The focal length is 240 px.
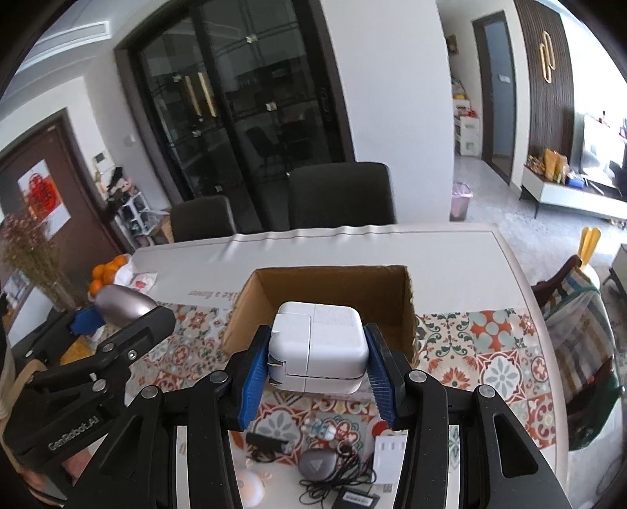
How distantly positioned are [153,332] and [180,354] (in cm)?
45.3

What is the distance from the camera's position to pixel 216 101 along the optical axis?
49.28 inches

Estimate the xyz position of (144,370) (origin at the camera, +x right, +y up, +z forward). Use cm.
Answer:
(-42.5, -24.9, 44.3)

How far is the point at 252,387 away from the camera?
0.075 m

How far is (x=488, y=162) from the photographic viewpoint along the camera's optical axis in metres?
2.545

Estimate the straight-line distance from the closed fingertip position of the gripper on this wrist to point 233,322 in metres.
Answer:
0.222

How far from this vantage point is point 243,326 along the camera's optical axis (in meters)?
0.341

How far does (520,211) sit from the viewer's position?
1667mm

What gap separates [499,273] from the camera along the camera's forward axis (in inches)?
17.20

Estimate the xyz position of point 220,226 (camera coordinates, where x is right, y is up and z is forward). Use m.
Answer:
(-0.357, 0.159, 0.831)

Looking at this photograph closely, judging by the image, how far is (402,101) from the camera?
1012mm

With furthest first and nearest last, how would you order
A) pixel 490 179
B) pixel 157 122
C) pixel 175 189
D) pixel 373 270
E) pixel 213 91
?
pixel 490 179
pixel 175 189
pixel 157 122
pixel 213 91
pixel 373 270

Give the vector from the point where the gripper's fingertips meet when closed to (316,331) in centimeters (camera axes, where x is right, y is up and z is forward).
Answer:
(-0.2, 1.0, -2.5)

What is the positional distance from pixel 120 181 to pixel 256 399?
248.4cm

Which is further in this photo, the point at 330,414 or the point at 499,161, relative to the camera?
the point at 499,161

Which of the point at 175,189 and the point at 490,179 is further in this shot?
the point at 490,179

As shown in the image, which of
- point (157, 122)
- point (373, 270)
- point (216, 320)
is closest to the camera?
point (373, 270)

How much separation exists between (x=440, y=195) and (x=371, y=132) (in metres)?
0.598

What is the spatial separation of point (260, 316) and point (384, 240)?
0.375 metres

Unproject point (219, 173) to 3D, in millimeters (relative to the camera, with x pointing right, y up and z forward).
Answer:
(-777, 766, 1708)

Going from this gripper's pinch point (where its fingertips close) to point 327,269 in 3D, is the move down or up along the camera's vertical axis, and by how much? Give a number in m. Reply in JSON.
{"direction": "up", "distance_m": 0.037}

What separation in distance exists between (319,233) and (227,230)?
363mm

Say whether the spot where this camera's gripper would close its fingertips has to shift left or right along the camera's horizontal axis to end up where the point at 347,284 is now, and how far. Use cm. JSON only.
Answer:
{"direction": "right", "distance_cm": 4.1}

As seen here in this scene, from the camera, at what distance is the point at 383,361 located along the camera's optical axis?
0.084 metres

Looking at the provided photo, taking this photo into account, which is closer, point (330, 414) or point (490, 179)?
point (330, 414)

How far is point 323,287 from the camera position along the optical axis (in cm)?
35.2

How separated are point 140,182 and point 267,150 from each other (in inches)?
50.18
